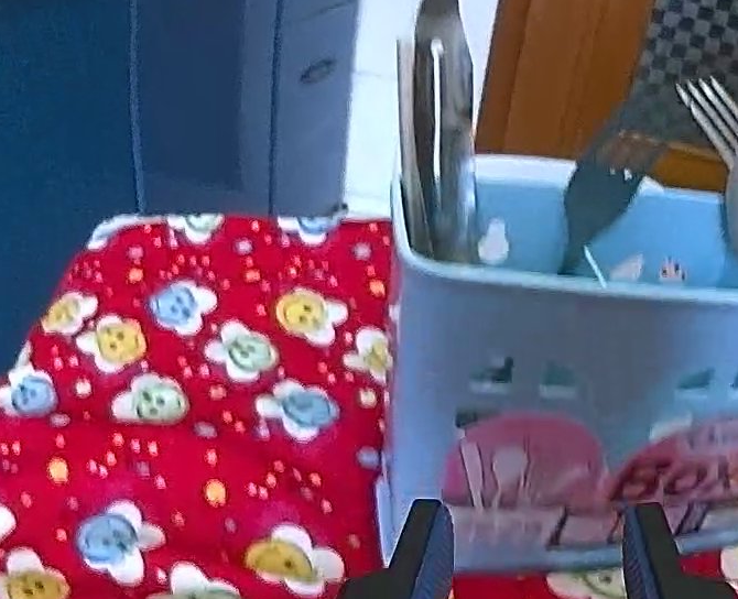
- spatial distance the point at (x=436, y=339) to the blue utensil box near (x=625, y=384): 5.5 cm.
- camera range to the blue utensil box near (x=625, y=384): 18.0 cm.
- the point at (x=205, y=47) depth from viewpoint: 84.9 cm.
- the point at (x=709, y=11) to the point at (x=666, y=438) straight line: 126.1 cm.
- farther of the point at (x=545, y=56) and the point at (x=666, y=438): The point at (x=545, y=56).
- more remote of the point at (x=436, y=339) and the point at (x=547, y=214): The point at (x=547, y=214).
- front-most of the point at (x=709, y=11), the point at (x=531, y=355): The point at (x=531, y=355).
